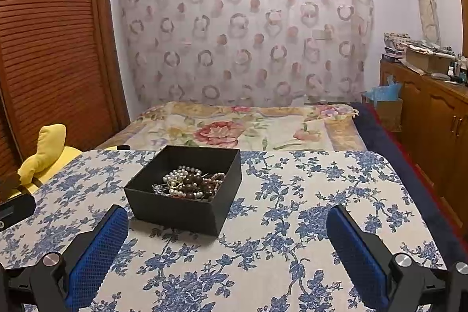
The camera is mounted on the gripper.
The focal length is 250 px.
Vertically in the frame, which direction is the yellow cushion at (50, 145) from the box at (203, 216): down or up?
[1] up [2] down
[1] up

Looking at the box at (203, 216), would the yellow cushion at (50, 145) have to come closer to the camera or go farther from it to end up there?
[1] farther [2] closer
[2] closer

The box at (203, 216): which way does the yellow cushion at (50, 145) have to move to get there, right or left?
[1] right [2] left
[1] right

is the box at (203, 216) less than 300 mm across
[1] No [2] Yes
[2] Yes

